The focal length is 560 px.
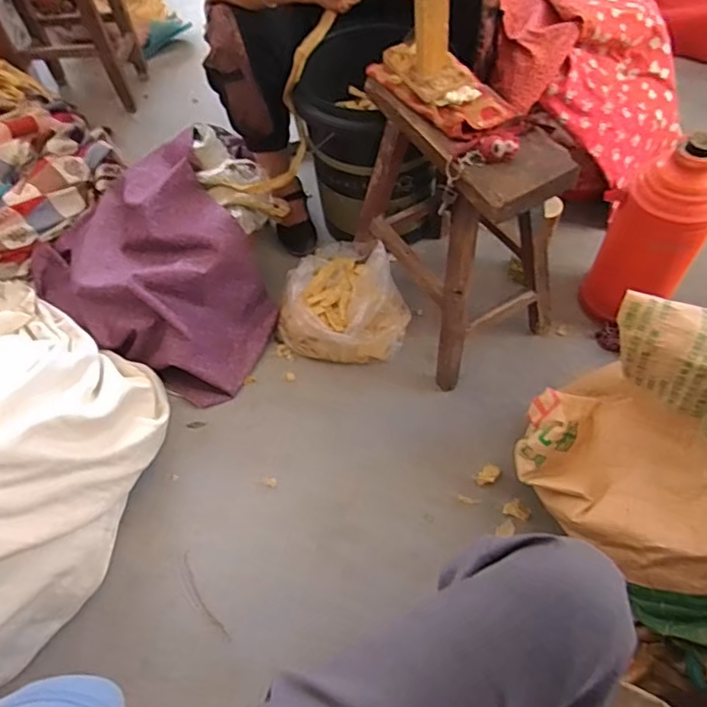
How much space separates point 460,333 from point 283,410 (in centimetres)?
36.3

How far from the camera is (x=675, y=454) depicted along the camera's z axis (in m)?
0.764

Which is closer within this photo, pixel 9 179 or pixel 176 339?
pixel 176 339

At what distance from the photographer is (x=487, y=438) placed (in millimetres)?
1004

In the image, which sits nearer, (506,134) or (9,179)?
(506,134)

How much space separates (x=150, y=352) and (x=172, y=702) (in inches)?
23.78

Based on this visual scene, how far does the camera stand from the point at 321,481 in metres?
0.991

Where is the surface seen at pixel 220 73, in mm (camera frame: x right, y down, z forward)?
(-243, -510, 1015)

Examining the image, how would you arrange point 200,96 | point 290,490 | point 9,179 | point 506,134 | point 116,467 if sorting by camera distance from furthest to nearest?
point 200,96
point 9,179
point 290,490
point 116,467
point 506,134

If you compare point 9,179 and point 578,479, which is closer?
point 578,479

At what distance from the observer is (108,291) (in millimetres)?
1056

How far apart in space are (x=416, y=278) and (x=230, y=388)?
1.358 ft

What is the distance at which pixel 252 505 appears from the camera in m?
0.966

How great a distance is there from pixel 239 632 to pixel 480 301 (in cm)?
80.5

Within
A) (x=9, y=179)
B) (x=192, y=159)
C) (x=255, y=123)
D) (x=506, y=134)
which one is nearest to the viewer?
(x=506, y=134)

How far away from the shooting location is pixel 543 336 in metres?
1.122

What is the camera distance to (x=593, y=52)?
1138 mm

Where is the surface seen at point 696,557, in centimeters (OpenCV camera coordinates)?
(40.9, 24.3, 66.4)

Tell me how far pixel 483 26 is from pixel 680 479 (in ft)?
3.037

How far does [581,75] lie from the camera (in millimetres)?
1118

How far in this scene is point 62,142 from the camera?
1.428m

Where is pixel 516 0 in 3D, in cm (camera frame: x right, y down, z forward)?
(34.3, -74.3, 117.2)

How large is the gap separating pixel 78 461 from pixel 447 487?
59.4 cm
